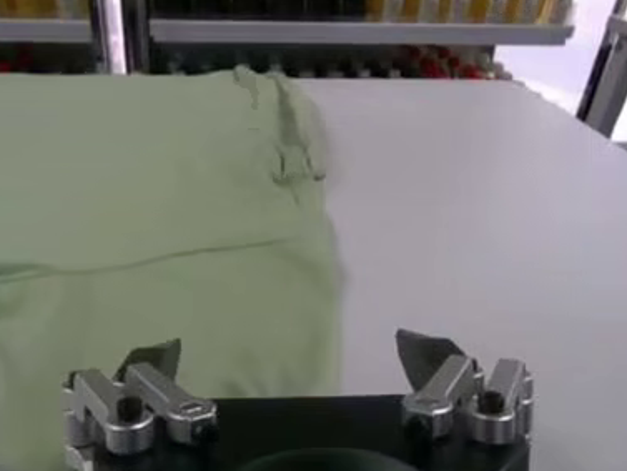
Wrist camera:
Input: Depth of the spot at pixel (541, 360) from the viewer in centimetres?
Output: 27.2 cm.
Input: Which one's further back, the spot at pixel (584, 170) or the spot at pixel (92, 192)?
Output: The spot at pixel (584, 170).
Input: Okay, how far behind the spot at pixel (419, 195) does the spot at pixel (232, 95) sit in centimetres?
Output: 12.0 cm.
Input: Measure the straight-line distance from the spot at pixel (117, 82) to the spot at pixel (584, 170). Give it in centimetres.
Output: 42.9 cm.
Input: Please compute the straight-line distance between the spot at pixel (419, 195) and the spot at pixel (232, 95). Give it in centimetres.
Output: 22.2 cm.
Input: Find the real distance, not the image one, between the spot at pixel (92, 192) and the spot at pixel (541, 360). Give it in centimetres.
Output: 28.7 cm.
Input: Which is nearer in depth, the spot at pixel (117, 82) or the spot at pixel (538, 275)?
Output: The spot at pixel (538, 275).
